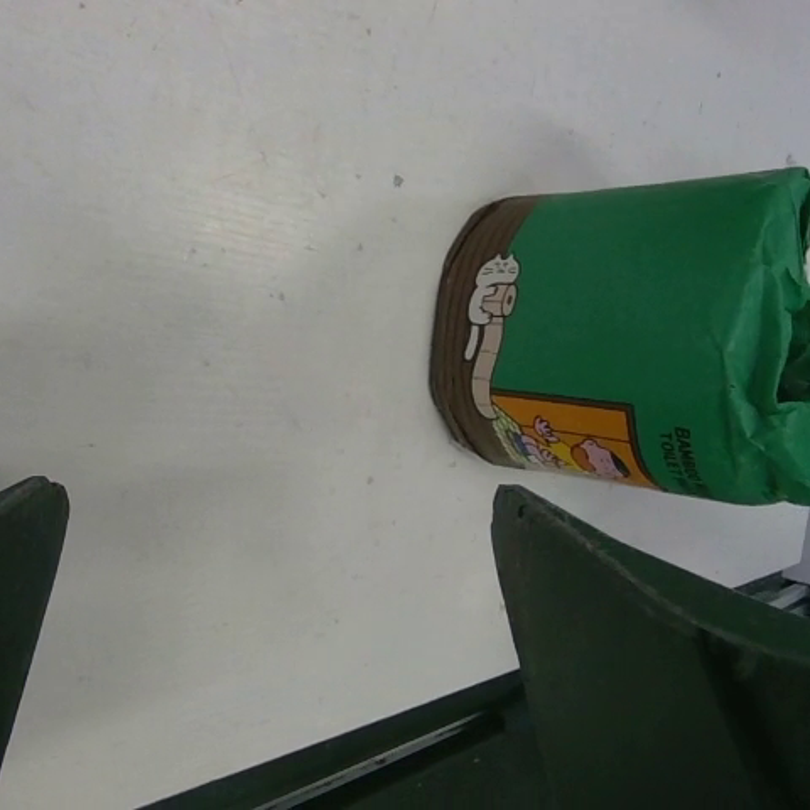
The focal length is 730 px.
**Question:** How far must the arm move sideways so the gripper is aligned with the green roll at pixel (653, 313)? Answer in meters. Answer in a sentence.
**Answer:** Taken left-right from the claw, the green roll at pixel (653, 313) is located 0.115 m to the right.

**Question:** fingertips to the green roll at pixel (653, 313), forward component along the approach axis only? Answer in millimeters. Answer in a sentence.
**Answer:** Along the gripper's pointing direction, the green roll at pixel (653, 313) lies ahead of the fingertips by 89 mm.

